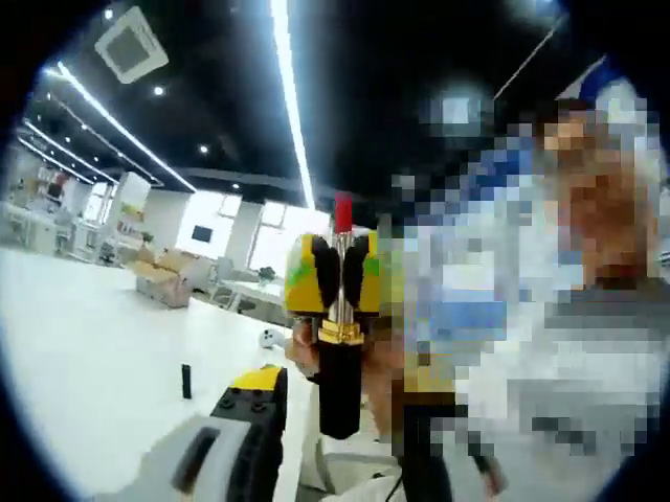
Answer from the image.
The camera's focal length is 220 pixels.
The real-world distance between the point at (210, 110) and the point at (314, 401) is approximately 11.4 ft.
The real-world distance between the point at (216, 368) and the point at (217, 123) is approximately 11.6 ft.
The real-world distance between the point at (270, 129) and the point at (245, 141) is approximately 2.0 ft.
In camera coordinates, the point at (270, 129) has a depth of 8.7 ft.
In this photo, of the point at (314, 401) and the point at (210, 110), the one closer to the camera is the point at (314, 401).
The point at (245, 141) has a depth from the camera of 9.7 ft.
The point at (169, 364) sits 0.9 ft from the camera.
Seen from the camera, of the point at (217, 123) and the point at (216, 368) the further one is the point at (217, 123).
